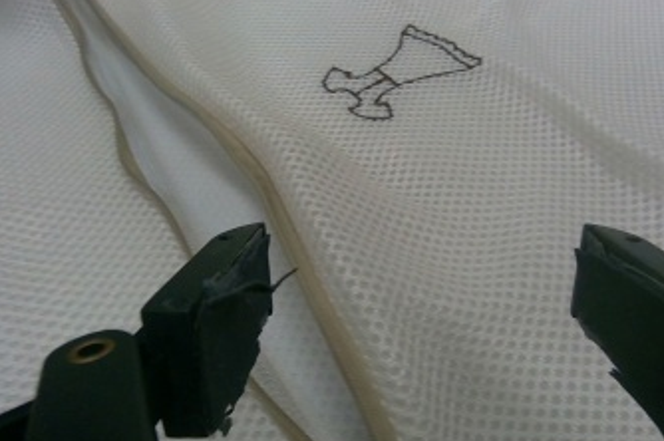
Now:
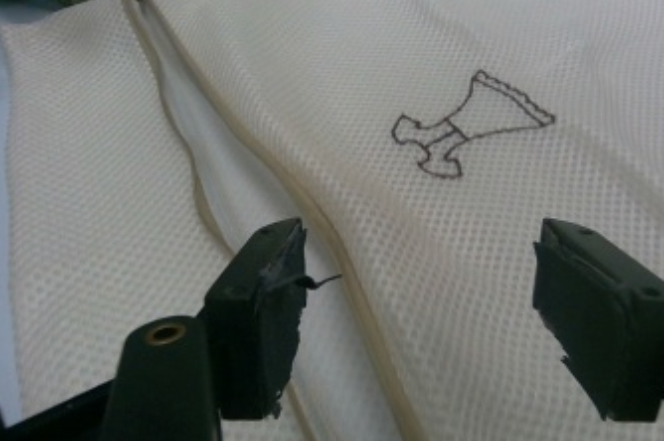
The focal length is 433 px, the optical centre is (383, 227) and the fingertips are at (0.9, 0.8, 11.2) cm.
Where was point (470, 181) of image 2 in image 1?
[400, 121]
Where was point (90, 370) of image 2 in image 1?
[7, 342]
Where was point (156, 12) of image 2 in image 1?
out of view
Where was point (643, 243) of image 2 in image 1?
[579, 172]
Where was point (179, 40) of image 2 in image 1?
[100, 4]
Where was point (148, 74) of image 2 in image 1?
[70, 43]
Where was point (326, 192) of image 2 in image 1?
[256, 135]
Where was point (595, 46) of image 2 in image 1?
out of view
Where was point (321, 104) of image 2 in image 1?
[251, 60]
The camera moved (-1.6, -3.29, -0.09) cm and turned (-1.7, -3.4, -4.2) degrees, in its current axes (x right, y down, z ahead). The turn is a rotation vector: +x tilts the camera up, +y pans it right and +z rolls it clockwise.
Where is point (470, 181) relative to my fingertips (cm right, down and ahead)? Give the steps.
Match in image 1: (400, 121)
Lens distortion: small
With the camera's turn undone = (400, 121) rotated by (1.7, 3.4, 4.2) degrees = (434, 109)
Disparity in y = 109 - 181 = -72 px
Pixels from centre = 109 - 227 = -118 px
Depth = (focal length * move down - pixels from centre * move ahead) / disparity = (433 * (-3.29) - (-118) * (-0.09)) / (-72) = (-1424.57 - 10.62) / (-72) = -1435.19 / (-72) = 19.9 cm
Right of the camera = (x - centre x) * depth / focal length = (470 - 383) * 19.9 / 433 = 4.0 cm
Down from the camera = (y - centre y) * depth / focal length = (181 - 227) * 19.9 / 433 = -2.1 cm
Offset = (right, down, depth) - fingertips = (4.0, -2.1, 19.9) - (0.9, 0.8, 11.2) = (3.1, -2.9, 8.7) cm
Would closing now pinch that exact spot? no
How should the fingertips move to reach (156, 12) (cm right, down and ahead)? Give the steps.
Match in image 1: out of view, so can't triangulate
Depth ≈ 25.5 cm
Right of the camera ≈ -13.6 cm
Down from the camera ≈ -12.8 cm
Offset = (right, down, depth) - fingertips = (-13.6, -12.8, 25.5) - (0.9, 0.8, 11.2) = (-14.5, -13.6, 14.3) cm
Would closing now pinch that exact spot? no
